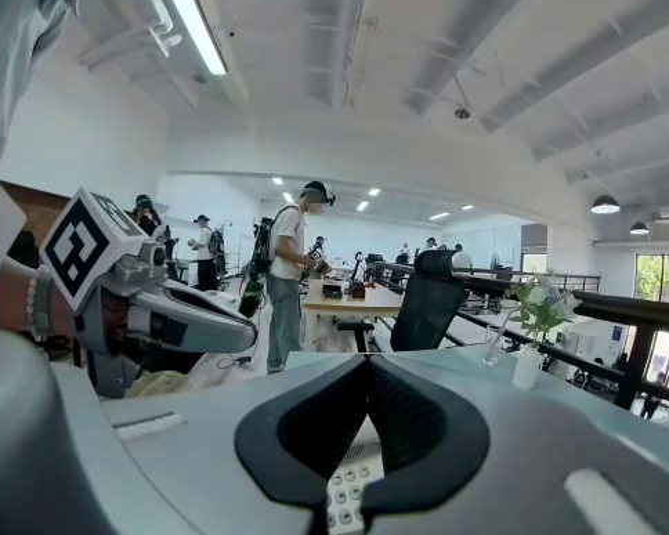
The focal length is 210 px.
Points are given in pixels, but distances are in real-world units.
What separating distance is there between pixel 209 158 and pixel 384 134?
2758 millimetres

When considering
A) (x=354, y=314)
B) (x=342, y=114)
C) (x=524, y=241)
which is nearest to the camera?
(x=354, y=314)

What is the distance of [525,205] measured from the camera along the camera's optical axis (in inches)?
115.84

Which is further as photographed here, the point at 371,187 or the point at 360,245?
the point at 360,245

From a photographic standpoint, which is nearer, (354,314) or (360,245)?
(354,314)

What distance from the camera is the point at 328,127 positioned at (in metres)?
2.813

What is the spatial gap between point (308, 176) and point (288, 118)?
3.465ft

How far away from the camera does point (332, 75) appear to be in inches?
84.85

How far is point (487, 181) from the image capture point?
114.77 inches

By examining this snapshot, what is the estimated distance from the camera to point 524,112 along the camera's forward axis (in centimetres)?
194.1

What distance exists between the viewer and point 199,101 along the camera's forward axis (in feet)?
8.580

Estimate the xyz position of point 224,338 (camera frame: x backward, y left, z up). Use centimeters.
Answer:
(-15.6, 8.7, -5.6)

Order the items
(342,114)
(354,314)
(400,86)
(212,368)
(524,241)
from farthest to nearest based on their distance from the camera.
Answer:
(524,241), (342,114), (400,86), (212,368), (354,314)

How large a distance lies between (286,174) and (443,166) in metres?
2.514

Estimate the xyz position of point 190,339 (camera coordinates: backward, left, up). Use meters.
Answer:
(-0.143, 0.110, -0.055)

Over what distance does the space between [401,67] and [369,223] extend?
337.3cm

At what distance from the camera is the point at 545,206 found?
2931 mm

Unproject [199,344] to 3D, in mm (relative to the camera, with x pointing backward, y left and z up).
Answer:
(-147, 105, -60)

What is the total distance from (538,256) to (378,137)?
4616mm

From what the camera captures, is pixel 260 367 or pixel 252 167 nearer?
pixel 260 367

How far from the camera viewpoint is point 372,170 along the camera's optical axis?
2.883 meters

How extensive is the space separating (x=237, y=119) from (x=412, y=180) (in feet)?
9.737

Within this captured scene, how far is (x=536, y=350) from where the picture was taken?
0.375m
